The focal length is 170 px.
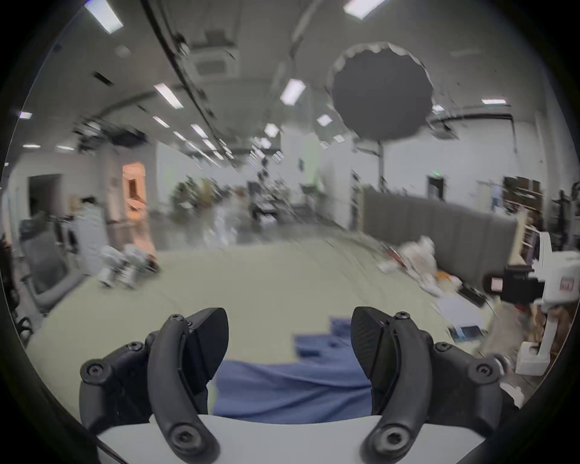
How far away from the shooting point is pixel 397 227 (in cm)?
97.4

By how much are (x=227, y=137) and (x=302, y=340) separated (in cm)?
750.9

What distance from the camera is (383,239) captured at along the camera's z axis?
3.640 feet

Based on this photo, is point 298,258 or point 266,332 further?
point 298,258

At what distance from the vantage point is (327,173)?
3.771m

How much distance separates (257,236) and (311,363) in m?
2.822

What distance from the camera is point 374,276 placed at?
2.321 feet

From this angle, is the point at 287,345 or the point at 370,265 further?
the point at 370,265

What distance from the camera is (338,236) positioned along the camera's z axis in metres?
1.282

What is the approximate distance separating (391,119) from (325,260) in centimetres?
119.0

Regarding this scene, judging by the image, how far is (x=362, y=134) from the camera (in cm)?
119.6

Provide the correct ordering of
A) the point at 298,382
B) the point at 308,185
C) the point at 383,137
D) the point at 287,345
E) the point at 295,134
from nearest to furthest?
the point at 298,382
the point at 287,345
the point at 383,137
the point at 308,185
the point at 295,134

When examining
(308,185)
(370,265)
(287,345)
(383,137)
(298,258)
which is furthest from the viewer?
(308,185)

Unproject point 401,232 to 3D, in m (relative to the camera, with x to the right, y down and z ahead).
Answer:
(0.707, 0.000, 0.949)

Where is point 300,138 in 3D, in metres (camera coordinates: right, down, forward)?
(0.395, -3.565, 5.888)

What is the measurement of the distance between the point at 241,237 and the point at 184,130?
19.923ft

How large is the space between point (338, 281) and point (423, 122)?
1.362 m

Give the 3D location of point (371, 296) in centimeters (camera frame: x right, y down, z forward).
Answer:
(30.4, 24.2, 57.0)

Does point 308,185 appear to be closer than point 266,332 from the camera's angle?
No

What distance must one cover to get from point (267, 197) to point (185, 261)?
3.829 metres

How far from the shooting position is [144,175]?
16.021 feet

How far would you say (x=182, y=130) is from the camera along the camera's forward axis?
5.384 metres

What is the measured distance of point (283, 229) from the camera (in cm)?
354.0
